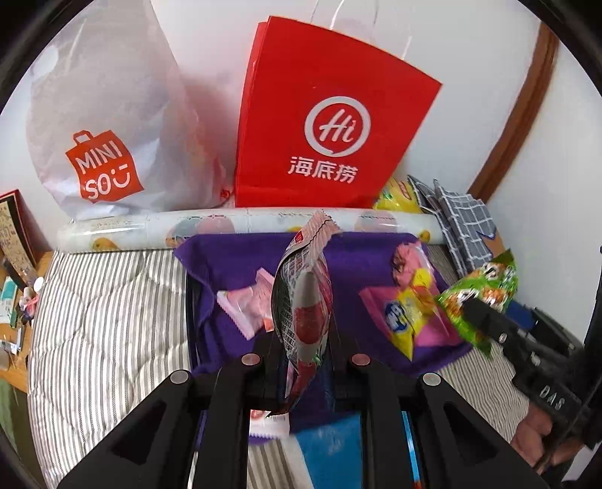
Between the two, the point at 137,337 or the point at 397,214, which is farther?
the point at 397,214

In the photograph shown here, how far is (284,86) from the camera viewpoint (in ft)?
0.647

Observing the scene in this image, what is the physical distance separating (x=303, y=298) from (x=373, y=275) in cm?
25.8

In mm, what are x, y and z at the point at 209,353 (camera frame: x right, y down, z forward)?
(-84, 85, 176)

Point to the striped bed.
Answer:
[102, 316]

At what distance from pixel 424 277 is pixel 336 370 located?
229 mm

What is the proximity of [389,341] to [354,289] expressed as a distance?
0.081 m

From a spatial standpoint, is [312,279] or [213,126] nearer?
[312,279]

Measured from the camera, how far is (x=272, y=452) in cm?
14.9

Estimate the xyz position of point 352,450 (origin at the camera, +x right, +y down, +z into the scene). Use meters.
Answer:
(0.033, 0.139, 0.119)

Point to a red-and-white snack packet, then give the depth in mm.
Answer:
[305,312], 73 mm

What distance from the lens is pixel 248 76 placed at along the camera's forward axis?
21.1cm

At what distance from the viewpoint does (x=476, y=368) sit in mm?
256

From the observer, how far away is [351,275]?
0.300 meters

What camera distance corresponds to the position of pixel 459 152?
0.466m

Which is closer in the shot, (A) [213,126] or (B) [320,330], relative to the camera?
(B) [320,330]

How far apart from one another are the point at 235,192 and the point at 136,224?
0.142 metres

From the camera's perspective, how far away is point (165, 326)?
0.648 feet

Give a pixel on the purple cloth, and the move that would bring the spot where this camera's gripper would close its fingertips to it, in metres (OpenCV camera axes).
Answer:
[241,263], offset (-0.074, -0.026, 0.129)

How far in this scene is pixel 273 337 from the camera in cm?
9.1
